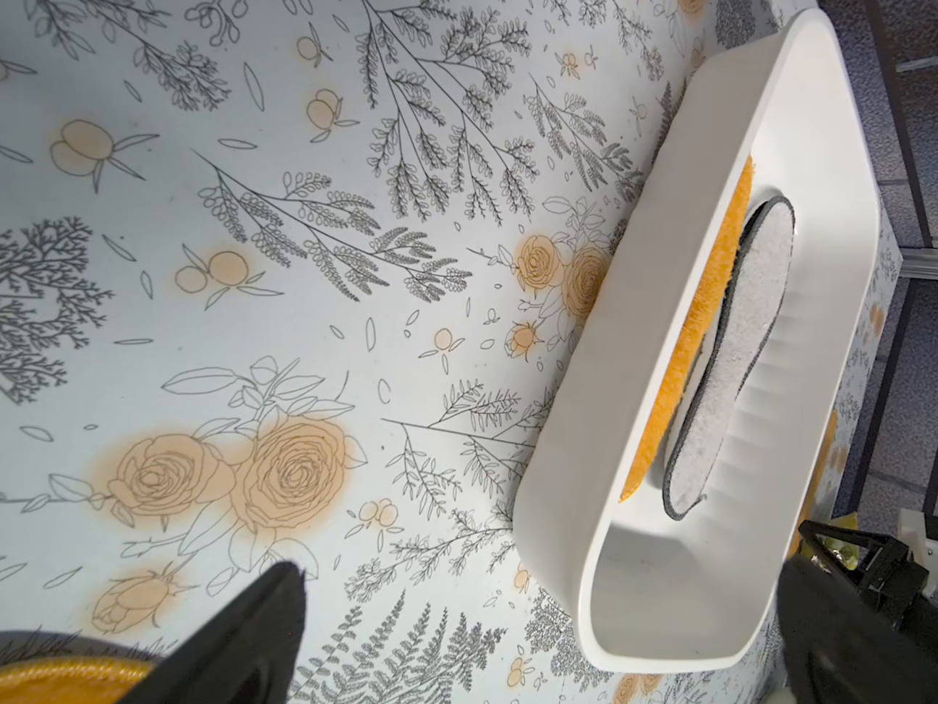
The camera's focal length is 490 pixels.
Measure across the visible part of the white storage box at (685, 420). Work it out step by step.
Actual span ≈ 33.3 cm
Endpoints: (604, 669), (819, 11)
Span in pixels = √((819 - 604)² + (669 - 11)²) = 692 px
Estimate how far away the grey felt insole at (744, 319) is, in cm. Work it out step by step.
Actual span ≈ 25.1 cm
Endpoints: (679, 519), (784, 200)
Span in pixels = √((784 - 679)² + (519 - 200)²) = 336 px
Distance from the camera = focal length · actual span / span in pixels = 490 · 25.1 / 336 = 36.6 cm
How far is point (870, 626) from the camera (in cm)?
7.4
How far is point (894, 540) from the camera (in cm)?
47.2
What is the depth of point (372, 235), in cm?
19.5
